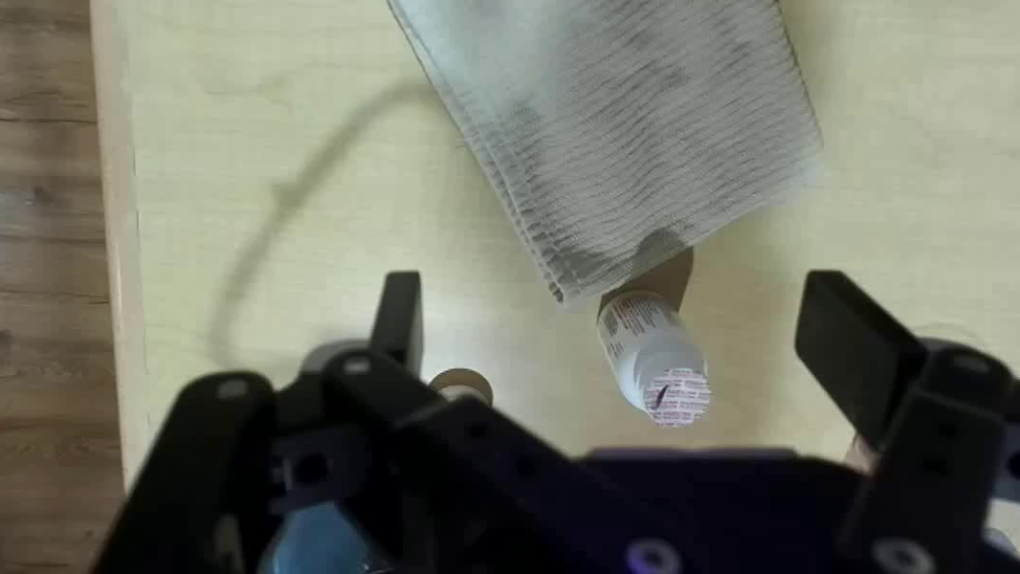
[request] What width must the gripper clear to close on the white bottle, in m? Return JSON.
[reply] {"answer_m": 0.049}
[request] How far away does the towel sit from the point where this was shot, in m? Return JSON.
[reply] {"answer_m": 0.385}
